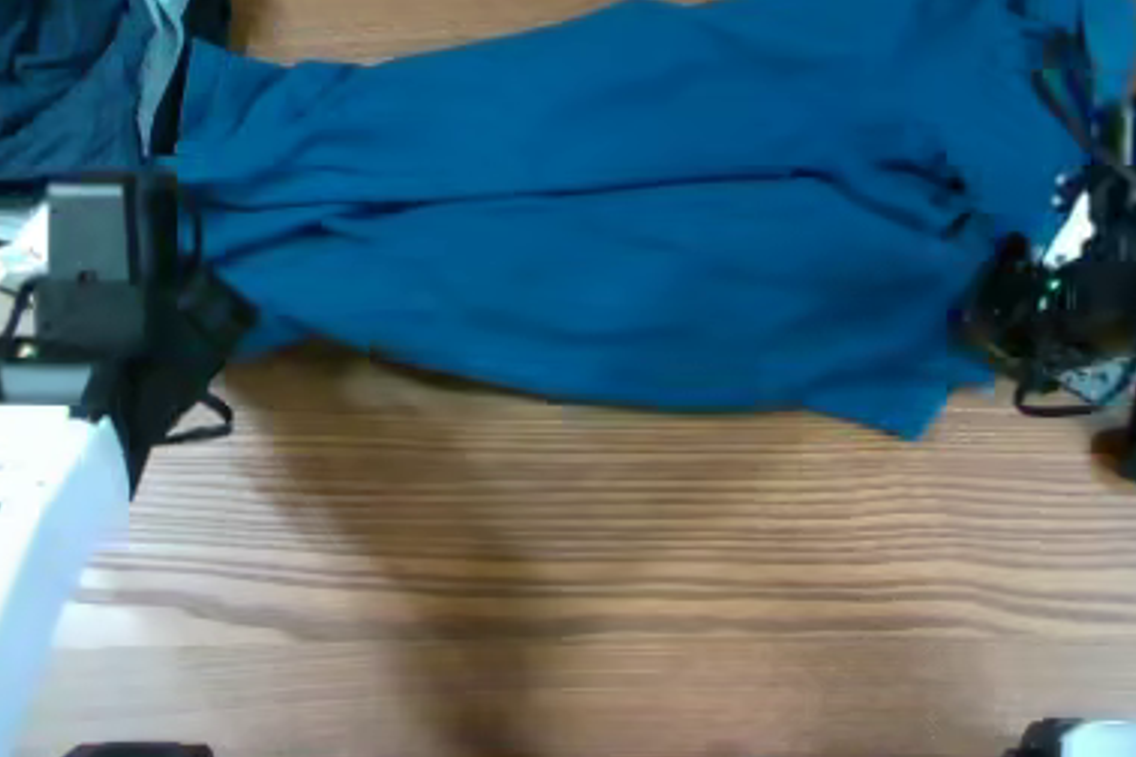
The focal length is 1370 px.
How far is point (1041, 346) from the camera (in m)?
0.771
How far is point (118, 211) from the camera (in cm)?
62.6
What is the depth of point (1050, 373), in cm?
78.6
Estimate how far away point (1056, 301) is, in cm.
74.5
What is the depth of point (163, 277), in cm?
66.0
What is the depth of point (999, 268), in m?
0.790
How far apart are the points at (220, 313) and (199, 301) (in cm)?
1.3
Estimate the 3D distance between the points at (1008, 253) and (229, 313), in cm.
44.4
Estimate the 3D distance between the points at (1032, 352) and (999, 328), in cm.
2.3
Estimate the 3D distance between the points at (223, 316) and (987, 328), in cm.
43.0
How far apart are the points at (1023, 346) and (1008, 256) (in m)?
0.053
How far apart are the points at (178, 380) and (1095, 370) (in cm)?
51.0
